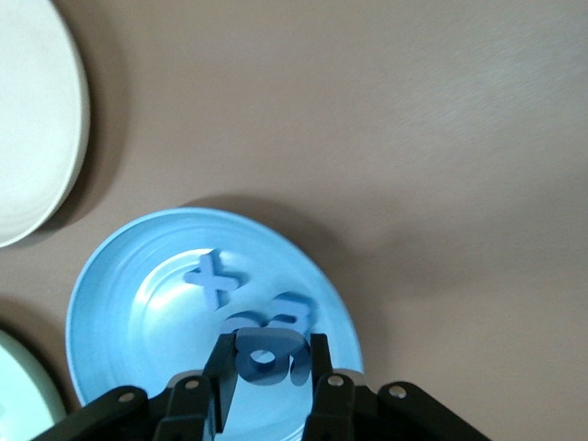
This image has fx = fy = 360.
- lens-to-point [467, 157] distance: 19.7 centimetres
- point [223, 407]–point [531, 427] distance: 19.5 centimetres
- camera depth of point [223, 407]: 12.8 centimetres
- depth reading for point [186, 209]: 19.9 centimetres
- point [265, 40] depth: 21.0 centimetres
